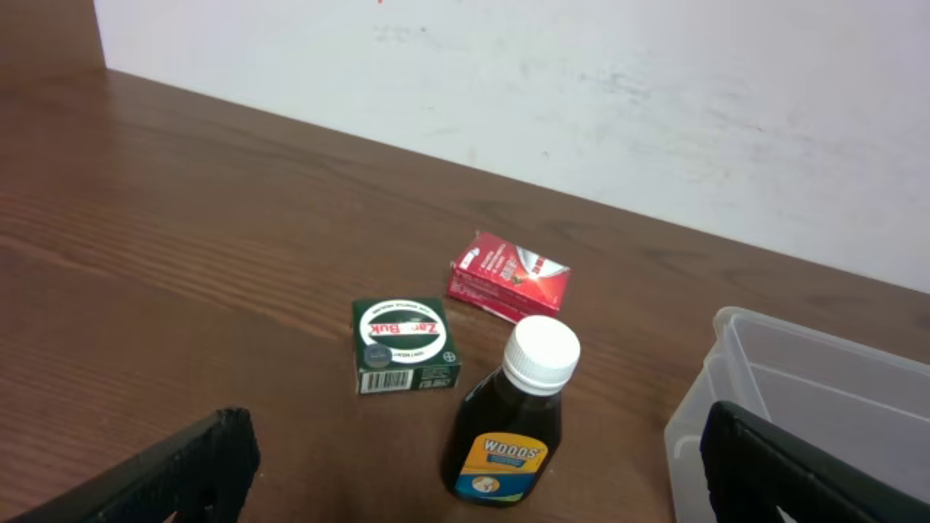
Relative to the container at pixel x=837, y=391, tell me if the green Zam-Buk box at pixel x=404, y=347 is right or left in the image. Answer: left
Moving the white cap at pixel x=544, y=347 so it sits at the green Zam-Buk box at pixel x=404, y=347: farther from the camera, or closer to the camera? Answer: farther
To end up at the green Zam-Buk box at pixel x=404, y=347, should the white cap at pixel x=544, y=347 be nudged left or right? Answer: left
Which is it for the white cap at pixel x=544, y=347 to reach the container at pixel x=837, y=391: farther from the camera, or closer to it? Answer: farther
